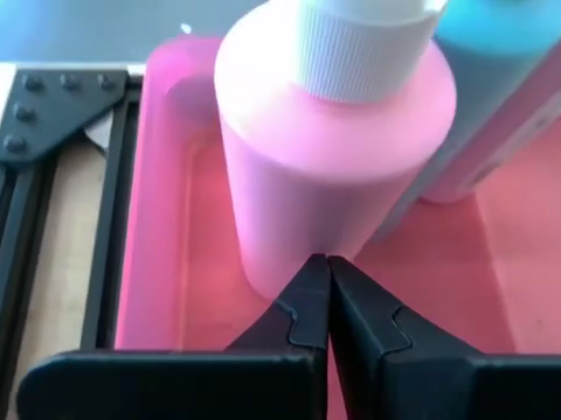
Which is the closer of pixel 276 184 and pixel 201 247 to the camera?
pixel 276 184

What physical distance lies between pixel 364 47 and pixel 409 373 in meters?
0.05

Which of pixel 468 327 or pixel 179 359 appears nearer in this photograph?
pixel 179 359

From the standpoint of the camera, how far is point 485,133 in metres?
0.15

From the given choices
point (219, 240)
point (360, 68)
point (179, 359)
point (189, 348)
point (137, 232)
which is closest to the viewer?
point (179, 359)

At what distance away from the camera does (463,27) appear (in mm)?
85

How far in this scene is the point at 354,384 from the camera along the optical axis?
73mm

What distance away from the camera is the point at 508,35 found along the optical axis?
0.279ft

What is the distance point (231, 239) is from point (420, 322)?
5.69 inches

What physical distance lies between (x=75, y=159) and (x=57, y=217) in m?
0.04

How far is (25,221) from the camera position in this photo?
0.616 feet

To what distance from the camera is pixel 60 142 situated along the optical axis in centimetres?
20.1

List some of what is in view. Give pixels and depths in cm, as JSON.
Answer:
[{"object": "pink tray", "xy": [521, 268], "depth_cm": 19.3}]

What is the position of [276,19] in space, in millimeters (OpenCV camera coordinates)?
(-1, -37, 74)

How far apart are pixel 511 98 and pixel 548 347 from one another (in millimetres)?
123

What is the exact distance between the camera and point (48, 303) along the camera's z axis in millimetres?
186

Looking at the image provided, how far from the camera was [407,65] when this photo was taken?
0.213 ft

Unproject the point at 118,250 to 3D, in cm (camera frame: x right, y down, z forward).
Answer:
(-7.9, 2.0, 18.7)
